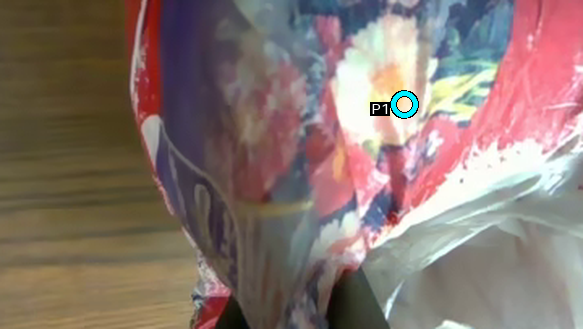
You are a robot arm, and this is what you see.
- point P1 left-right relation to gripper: right
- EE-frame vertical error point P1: 39 millimeters up
